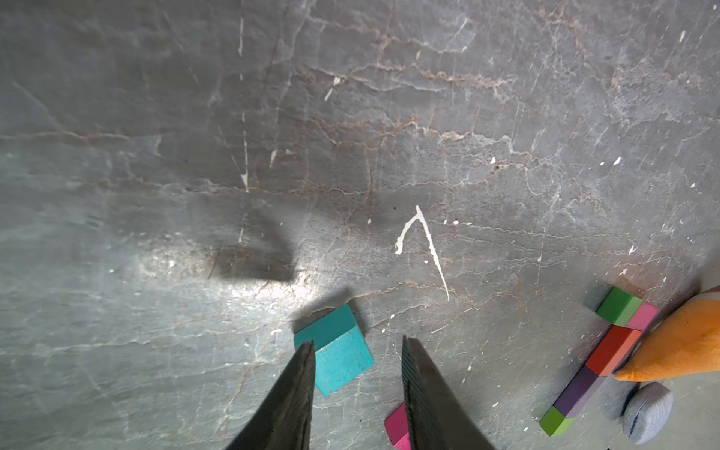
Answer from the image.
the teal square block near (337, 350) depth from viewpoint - 114 millimeters
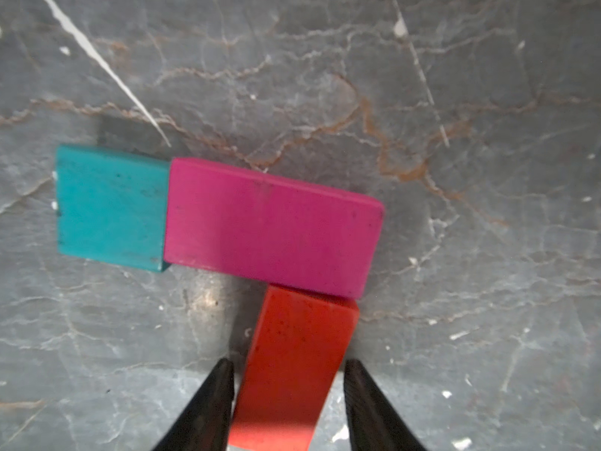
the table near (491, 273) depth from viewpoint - 94 millimeters
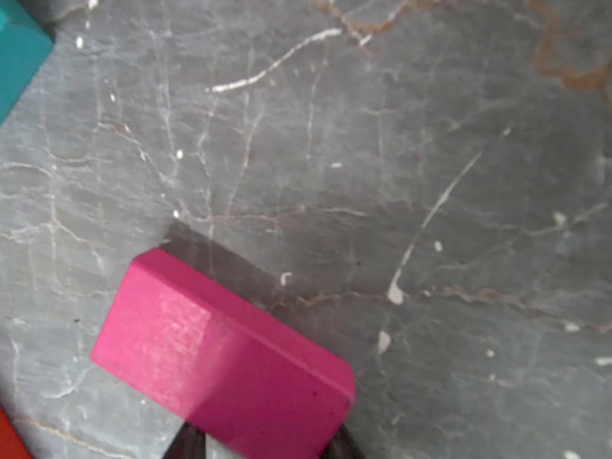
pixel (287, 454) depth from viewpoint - 81 millimeters
